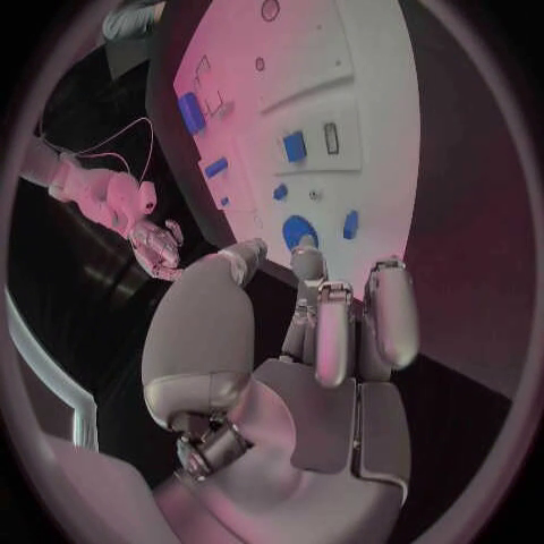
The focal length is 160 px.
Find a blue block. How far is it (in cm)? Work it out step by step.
Pixel: (294, 144)
Opposite edges: (292, 134), (298, 161)
Span in pixels = √((298 - 292)² + (161 - 134)²) = 28 px
Physical span ≈ 2.3 cm
Distance from the camera = focal length × physical span / span in pixels = 160 × 2.3 / 28 = 13.1 cm
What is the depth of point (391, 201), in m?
0.118
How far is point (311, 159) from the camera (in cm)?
14.6
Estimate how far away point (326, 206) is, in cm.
17.8
